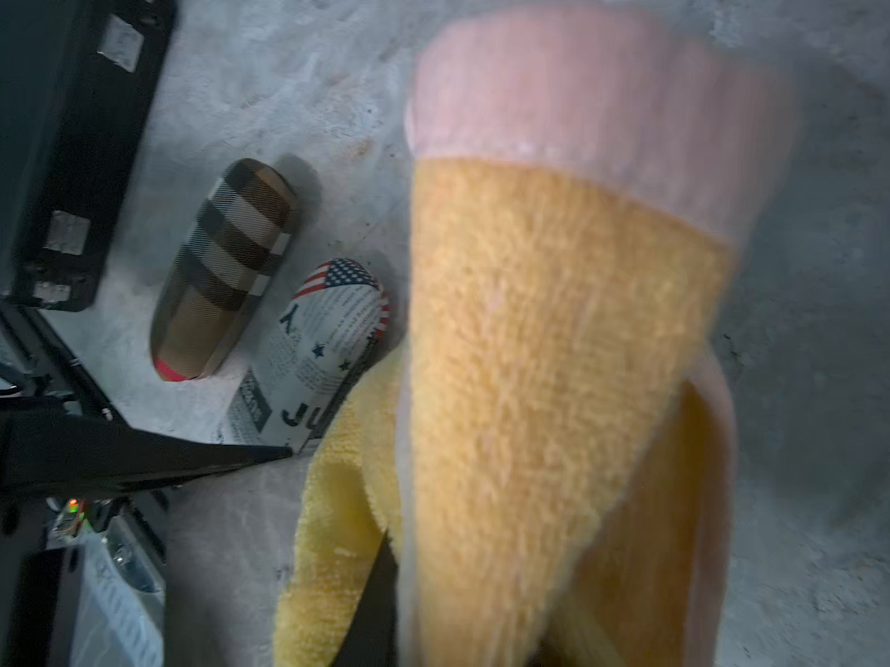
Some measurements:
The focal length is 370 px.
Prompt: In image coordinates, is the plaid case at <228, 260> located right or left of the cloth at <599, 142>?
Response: left

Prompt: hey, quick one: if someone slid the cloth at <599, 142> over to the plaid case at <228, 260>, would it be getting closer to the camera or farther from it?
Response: farther

